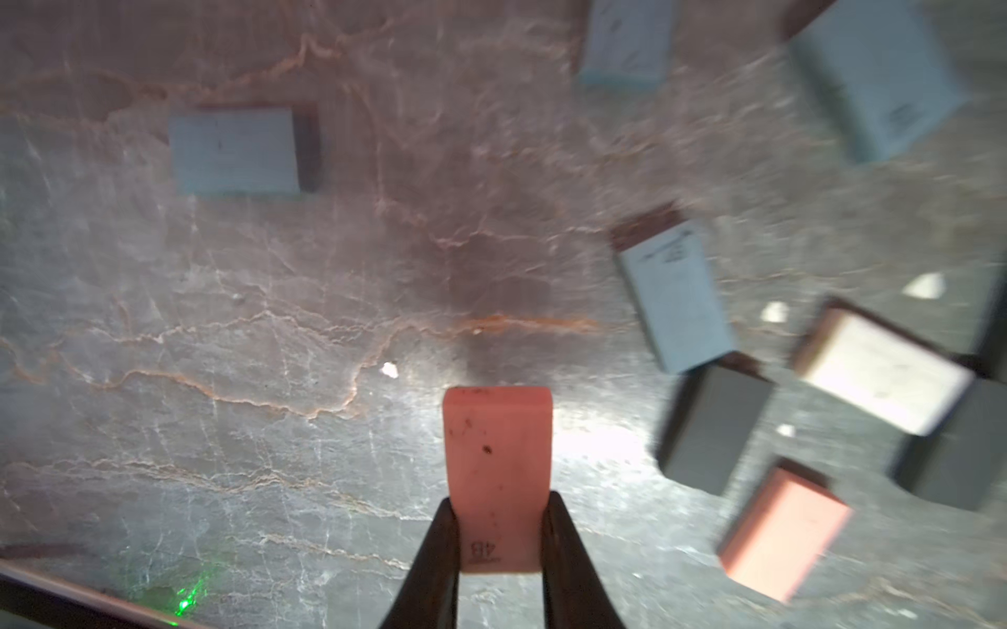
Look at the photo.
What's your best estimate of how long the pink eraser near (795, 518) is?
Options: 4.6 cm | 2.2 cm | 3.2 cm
4.6 cm
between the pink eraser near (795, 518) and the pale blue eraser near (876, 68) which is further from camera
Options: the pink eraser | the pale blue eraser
the pink eraser
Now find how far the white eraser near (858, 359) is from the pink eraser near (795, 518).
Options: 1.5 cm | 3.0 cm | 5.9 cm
5.9 cm
